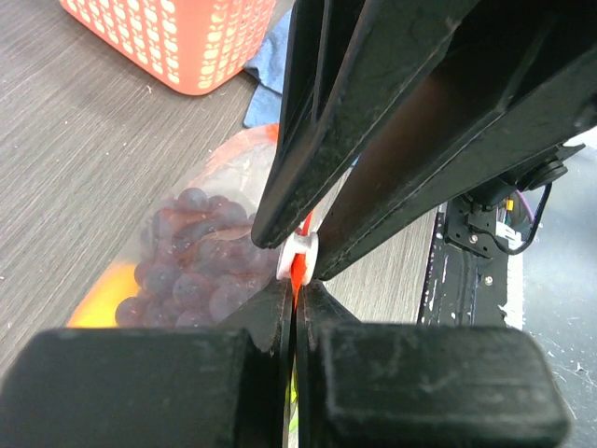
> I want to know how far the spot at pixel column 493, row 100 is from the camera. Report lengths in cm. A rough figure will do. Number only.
7
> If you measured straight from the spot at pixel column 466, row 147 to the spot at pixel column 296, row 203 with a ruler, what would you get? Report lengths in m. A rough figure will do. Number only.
0.04
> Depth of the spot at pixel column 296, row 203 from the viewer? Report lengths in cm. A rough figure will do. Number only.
9
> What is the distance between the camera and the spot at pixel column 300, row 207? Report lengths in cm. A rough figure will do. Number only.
9
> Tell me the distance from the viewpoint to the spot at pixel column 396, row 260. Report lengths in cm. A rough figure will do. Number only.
43
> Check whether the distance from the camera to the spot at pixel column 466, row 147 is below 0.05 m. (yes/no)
no
